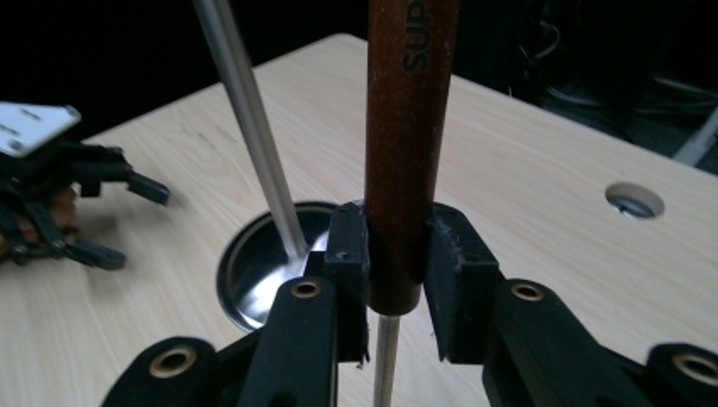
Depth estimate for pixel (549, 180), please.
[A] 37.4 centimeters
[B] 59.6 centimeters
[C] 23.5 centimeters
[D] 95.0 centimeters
[A]
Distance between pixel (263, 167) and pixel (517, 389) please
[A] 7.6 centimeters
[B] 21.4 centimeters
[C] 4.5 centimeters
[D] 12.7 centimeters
[B]
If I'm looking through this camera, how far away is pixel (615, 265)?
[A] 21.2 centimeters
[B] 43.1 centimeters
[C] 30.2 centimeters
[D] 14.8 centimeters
[C]
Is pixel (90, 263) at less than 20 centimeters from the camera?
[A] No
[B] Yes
[A]
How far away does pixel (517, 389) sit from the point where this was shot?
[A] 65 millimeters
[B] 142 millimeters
[A]
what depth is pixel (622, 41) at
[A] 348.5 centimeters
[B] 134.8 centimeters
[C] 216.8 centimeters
[B]
